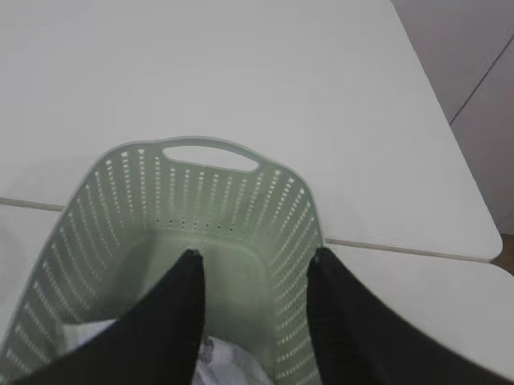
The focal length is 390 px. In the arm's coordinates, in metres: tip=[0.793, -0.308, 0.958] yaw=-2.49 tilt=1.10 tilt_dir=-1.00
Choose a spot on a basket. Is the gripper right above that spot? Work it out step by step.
Basket: at (200, 209)
Going straight down, the gripper lands: below the picture
Error right in the picture ≈ -0.013 m
Error up in the picture ≈ 0.121 m
Picture right, in the arm's axes = (cos(yaw), sin(yaw)) = (cos(-2.49), sin(-2.49)) = (-0.795, -0.606)
Picture up, in the arm's axes = (-sin(yaw), cos(yaw)) = (0.606, -0.795)
Move = error right × picture right + error up × picture up = -0.013 × (-0.795, -0.606) + 0.121 × (0.606, -0.795) = (0.084, -0.088) m
Target = tip + move = (0.793, -0.308) + (0.084, -0.088) = (0.877, -0.396) m
Distance to move = √(0.084² + (-0.088)²) = 0.122 m
Lined up (within 0.02 m)? 0.122 ≥ 0.02, so no
